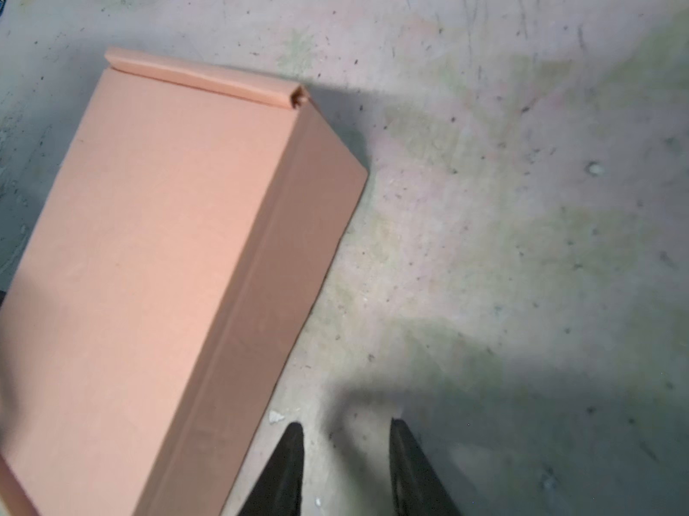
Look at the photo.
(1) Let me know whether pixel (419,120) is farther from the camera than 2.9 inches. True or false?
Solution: True.
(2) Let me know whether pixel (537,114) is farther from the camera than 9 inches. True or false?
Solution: False.
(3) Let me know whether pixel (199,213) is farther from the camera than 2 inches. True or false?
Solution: True.
